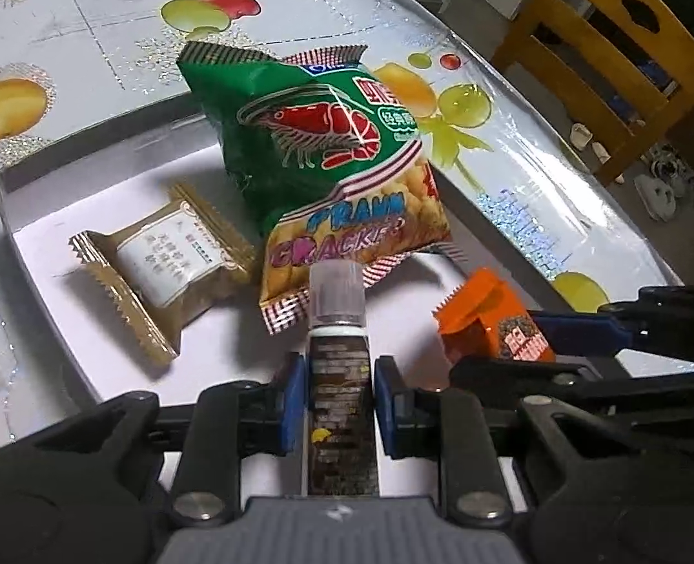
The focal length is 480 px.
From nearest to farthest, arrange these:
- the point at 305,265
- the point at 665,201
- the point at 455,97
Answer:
the point at 305,265, the point at 455,97, the point at 665,201

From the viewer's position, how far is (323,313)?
155mm

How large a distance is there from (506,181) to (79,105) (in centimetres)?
29.1

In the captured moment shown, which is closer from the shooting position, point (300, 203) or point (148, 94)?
point (300, 203)

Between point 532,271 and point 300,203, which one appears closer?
point 300,203

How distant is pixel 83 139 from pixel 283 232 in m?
0.101

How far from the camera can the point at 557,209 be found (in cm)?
33.2

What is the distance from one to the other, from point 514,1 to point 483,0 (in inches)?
9.11

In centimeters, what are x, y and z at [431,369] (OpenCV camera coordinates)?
(4.1, 4.3, 22.9)

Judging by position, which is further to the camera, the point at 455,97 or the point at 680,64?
the point at 680,64

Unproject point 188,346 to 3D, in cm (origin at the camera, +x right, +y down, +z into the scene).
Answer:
(-6.5, 2.7, 19.0)

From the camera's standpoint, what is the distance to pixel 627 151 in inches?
34.85

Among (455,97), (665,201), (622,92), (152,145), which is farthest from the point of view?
(665,201)

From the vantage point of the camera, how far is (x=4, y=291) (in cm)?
16.8

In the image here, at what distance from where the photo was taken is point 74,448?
0.075 m

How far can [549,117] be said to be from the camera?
2230 mm

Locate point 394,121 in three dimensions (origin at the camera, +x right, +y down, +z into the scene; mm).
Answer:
(20, -67, 193)

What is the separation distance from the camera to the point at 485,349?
0.178 m

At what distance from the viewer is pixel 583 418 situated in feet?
0.275

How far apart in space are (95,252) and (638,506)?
18.4 centimetres

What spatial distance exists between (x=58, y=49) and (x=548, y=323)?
0.330 m

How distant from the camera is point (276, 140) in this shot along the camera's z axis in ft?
0.613

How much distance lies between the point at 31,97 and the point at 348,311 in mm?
227
